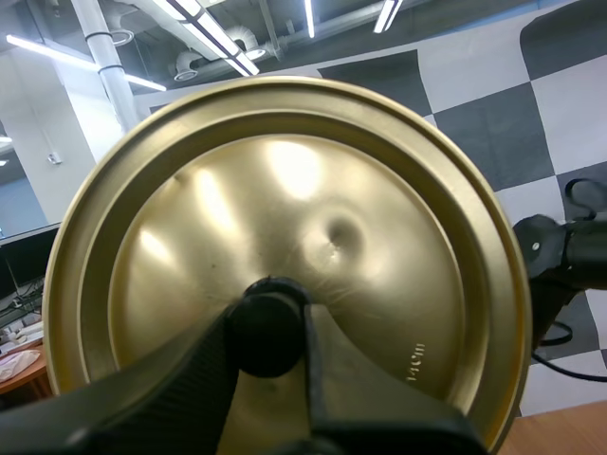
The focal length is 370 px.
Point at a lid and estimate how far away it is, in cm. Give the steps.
Pixel: (315, 182)
Endpoints: (65, 220), (525, 279)
Size in the image = √((525 - 65)² + (279 - 220)²) = 464 px
Physical size ≈ 17.9 cm
Distance from the camera = focal length × physical size / size in the image = 370 × 17.9 / 464 = 14.3 cm
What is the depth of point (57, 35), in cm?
309.2
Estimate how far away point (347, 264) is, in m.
0.148
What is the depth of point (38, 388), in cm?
218.0
